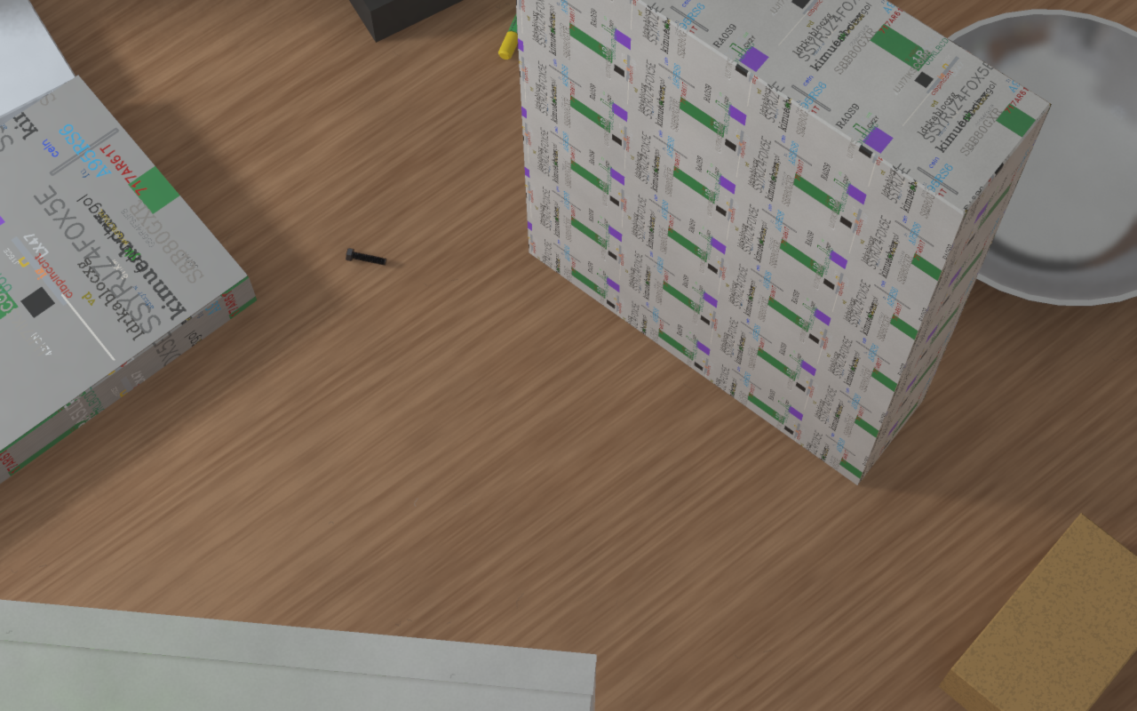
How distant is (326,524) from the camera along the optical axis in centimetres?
92.2

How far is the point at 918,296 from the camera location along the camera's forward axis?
740mm

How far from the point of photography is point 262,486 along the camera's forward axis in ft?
3.051

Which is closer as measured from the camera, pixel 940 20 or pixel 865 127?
pixel 865 127

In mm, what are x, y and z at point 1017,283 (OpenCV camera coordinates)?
(221, -36, 951)

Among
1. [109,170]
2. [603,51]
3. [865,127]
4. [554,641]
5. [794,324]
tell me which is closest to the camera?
[865,127]

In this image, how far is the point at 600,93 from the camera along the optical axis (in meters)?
0.787

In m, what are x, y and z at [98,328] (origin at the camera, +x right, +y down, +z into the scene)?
(-0.227, -0.013, 0.934)

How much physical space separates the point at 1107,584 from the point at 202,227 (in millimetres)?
463

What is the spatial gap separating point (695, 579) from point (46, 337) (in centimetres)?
33.2

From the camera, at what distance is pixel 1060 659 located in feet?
2.823

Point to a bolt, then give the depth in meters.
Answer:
(364,257), 0.974 meters

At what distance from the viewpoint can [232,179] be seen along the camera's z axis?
997 mm

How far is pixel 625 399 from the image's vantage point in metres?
0.947

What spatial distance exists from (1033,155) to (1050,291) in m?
0.087

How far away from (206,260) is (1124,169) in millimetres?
467

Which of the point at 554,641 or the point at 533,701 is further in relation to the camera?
the point at 554,641

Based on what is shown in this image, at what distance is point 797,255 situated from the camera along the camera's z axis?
0.781m
